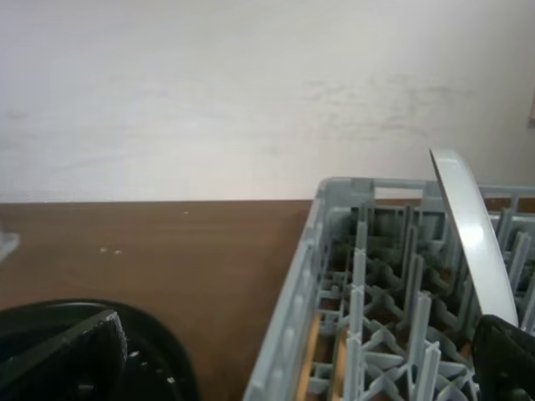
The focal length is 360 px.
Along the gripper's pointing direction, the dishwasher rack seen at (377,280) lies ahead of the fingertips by 28.5 centimeters.
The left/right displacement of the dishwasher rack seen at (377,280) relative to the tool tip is 9.9 centimeters to the right.
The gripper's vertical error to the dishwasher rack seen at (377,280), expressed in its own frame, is 19.8 centimeters down.
